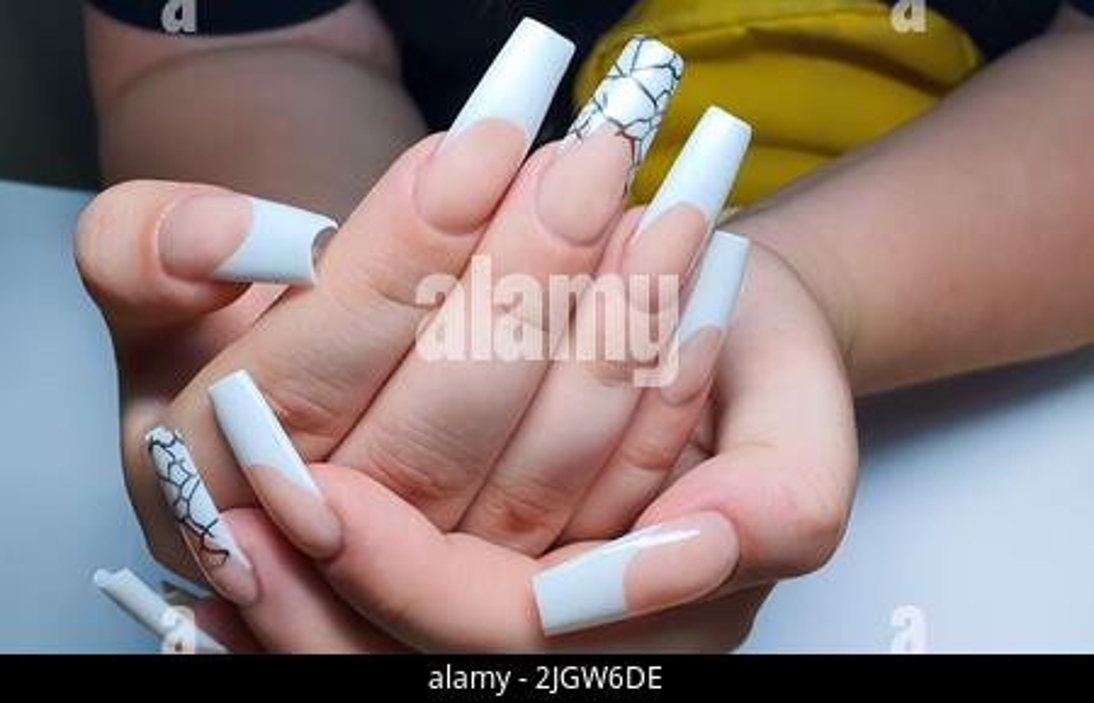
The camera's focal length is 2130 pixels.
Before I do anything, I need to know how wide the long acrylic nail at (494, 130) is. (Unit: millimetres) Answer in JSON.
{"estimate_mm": 10}

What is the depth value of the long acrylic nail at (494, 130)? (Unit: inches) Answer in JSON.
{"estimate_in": 11}

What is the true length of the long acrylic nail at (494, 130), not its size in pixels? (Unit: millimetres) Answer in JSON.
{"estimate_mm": 30}

